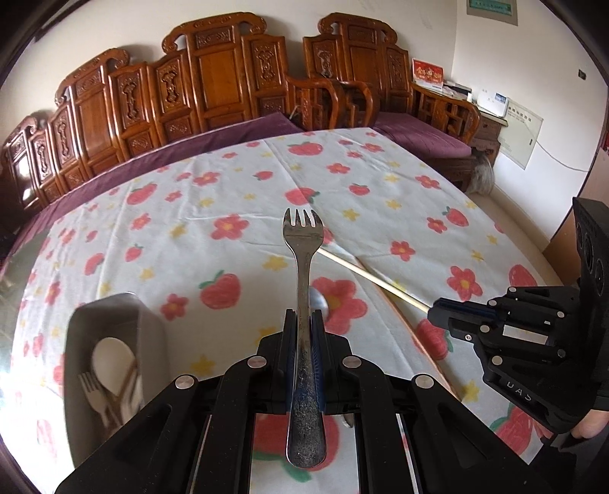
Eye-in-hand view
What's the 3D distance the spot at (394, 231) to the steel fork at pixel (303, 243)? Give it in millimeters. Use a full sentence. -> Going straight from the spot at (394, 231) to the steel fork at pixel (303, 243) covers 207 millimeters.
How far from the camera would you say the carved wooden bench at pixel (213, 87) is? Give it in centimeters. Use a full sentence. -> Relative to the camera, the carved wooden bench at pixel (213, 87) sits at a depth of 84.3 centimeters.
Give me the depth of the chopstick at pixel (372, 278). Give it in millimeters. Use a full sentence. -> The distance between the lens and the chopstick at pixel (372, 278) is 260 millimeters.
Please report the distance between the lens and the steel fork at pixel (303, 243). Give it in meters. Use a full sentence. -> In this image, the depth of the steel fork at pixel (303, 243) is roughly 0.153 meters.
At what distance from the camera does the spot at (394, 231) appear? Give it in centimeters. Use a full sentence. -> From the lens, the spot at (394, 231) is about 31.4 centimeters away.
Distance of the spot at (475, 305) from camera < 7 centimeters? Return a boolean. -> false
